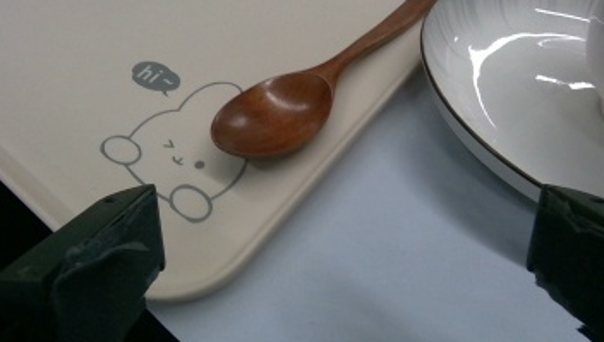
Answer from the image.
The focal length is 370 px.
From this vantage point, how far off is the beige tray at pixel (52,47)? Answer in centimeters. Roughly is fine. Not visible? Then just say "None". 22
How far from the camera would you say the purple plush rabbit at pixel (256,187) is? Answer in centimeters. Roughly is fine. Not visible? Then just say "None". None
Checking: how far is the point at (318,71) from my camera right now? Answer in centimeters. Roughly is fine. 19
